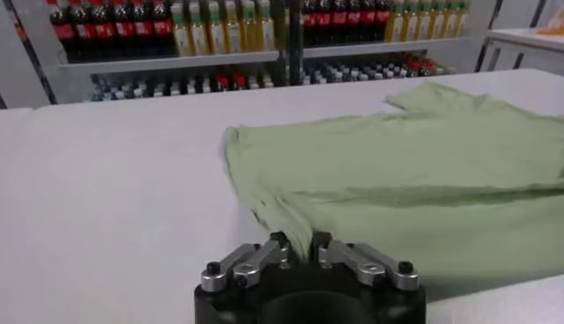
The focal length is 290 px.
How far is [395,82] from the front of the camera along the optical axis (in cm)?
68.5

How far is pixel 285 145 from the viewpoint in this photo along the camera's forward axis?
0.436 m

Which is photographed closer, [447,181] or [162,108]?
[447,181]

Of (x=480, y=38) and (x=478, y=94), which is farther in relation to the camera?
(x=480, y=38)

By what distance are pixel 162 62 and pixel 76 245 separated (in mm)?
1077

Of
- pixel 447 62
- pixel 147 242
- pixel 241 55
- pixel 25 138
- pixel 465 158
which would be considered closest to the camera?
pixel 147 242

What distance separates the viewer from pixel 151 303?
23.7 centimetres

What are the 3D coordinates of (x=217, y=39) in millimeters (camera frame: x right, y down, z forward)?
(-273, -537, 1219)

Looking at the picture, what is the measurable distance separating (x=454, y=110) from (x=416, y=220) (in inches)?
14.10

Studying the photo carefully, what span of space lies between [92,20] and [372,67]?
1322 millimetres

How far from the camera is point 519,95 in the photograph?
2.033 ft

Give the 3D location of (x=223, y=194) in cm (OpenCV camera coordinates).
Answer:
(-7.1, 3.3, 35.3)

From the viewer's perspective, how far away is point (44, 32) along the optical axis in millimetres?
1114

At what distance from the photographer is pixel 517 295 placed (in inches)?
9.40

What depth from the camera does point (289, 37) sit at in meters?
1.183

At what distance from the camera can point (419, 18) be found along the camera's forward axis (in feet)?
4.456

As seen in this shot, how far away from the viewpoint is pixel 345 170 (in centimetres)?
38.2

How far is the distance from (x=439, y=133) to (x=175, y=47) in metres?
1.114

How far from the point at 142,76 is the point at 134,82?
65 mm

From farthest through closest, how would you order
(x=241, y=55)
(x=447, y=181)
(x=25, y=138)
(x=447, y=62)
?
(x=447, y=62), (x=241, y=55), (x=25, y=138), (x=447, y=181)

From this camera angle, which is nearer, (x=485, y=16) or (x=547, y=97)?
(x=547, y=97)

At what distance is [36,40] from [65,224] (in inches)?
46.63

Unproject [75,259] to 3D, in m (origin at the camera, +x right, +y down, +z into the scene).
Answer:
(-0.197, 0.088, 0.274)
